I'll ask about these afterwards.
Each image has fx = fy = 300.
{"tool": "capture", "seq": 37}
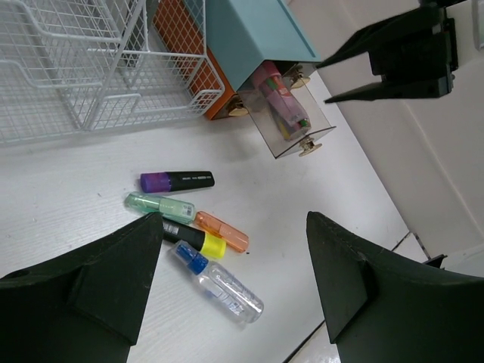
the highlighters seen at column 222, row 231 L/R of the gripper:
left
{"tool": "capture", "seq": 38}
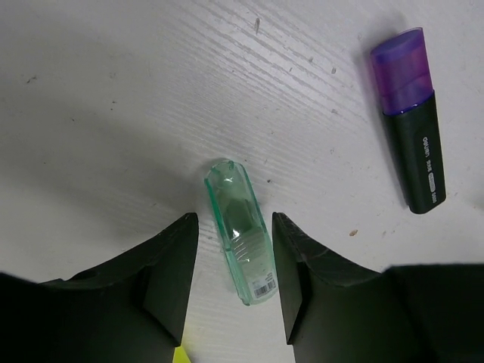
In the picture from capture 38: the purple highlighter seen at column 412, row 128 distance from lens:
15 cm
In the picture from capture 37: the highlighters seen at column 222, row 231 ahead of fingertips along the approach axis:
12 cm
